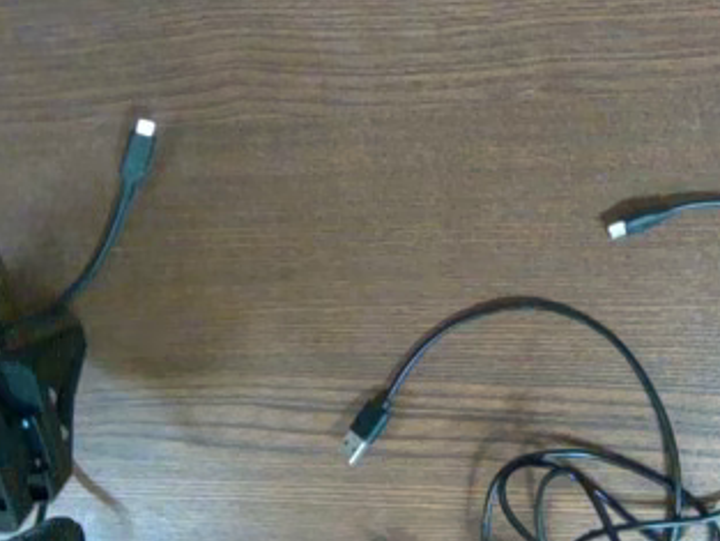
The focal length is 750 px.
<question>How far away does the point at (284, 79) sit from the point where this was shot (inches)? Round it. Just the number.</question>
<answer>15</answer>
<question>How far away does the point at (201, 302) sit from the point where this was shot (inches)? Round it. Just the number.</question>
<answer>15</answer>
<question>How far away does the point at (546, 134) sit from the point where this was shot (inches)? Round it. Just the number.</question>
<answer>13</answer>
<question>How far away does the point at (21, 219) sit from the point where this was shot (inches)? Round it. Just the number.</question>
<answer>16</answer>
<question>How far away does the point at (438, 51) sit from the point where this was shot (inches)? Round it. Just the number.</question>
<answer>14</answer>
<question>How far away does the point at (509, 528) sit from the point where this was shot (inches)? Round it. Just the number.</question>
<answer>14</answer>
